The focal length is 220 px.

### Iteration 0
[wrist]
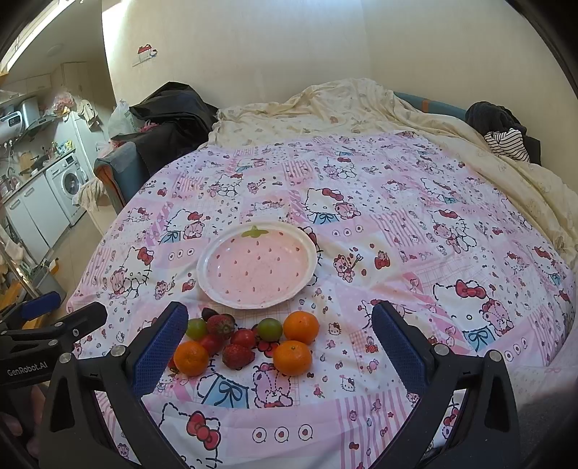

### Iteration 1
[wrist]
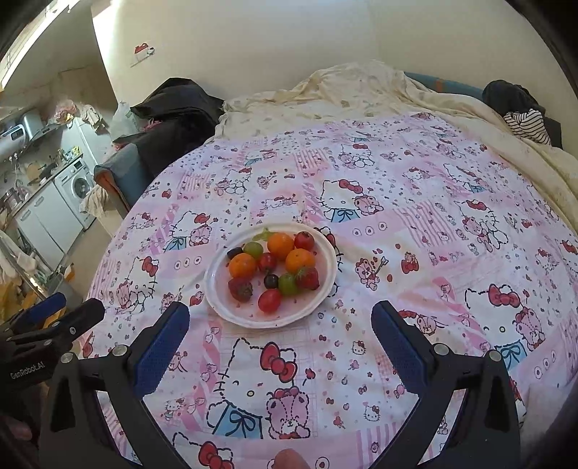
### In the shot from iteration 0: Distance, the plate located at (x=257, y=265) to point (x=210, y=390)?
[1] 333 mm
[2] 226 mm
[2] 226 mm

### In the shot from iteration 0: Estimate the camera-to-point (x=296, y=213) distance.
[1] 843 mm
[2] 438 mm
[2] 438 mm

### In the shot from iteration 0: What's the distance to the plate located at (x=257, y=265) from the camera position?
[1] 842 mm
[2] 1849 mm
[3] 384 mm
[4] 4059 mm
[3] 384 mm

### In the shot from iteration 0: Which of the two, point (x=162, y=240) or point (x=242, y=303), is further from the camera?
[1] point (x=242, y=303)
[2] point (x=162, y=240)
[2] point (x=162, y=240)

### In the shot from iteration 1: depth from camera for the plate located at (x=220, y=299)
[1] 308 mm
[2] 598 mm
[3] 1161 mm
[1] 308 mm

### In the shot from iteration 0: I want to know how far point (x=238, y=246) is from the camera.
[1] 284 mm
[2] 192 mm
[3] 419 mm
[3] 419 mm

